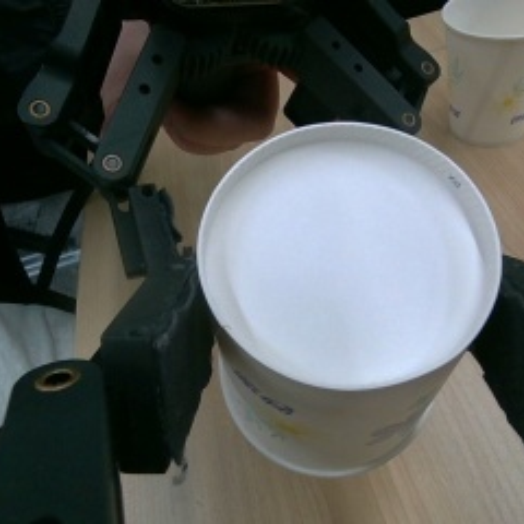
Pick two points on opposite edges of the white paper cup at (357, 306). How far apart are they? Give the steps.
True span ≈ 5.2 cm
Edge pixels: (206, 212), (453, 366)
Apparent span = √((453 - 206)² + (366 - 212)²) = 291 px
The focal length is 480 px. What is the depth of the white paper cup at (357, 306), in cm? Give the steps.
Depth = focal length × true span / apparent span = 480 × 5.2 / 291 = 8.6 cm
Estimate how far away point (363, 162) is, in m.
0.096
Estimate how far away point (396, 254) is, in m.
0.087
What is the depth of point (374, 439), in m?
0.093
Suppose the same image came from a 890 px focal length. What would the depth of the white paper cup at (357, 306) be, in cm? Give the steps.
Depth = focal length × true span / apparent span = 890 × 5.2 / 291 = 15.9 cm
